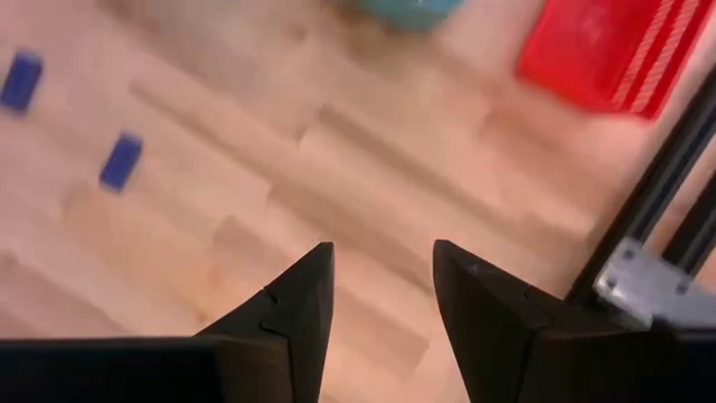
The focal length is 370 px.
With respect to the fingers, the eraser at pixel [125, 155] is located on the left.
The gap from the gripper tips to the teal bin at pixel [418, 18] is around 264 mm.
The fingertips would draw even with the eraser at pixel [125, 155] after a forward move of 220 mm.
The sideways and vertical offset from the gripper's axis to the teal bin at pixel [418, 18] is 42 mm to the right and 91 mm up.
